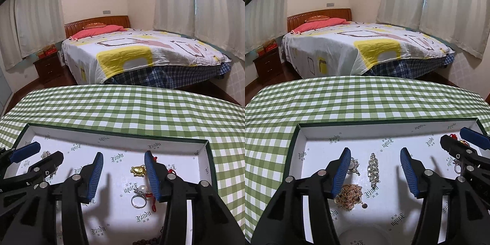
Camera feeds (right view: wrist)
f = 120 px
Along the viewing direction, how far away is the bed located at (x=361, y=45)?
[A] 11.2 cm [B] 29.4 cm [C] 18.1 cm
[B]
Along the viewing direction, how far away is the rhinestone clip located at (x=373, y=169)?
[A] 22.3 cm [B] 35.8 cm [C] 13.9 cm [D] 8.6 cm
[C]
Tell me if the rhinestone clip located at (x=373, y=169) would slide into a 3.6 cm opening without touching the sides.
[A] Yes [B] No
[A]
